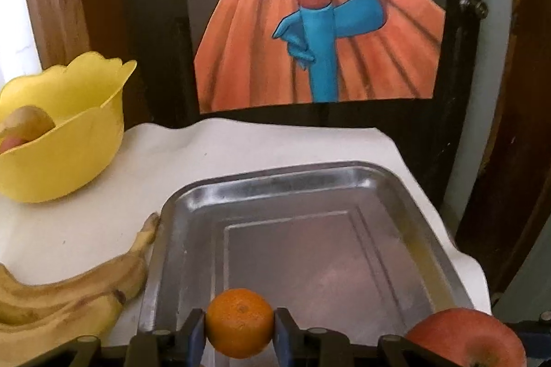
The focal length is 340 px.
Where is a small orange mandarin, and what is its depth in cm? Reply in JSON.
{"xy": [240, 323], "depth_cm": 13.8}
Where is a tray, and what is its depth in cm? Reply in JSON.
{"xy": [334, 242], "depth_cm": 25.1}
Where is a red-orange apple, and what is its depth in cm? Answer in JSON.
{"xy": [470, 338], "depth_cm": 10.7}
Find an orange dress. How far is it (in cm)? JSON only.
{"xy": [245, 68], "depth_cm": 63.1}
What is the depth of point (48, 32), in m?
0.334
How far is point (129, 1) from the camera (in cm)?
49.3
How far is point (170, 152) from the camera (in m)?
0.379
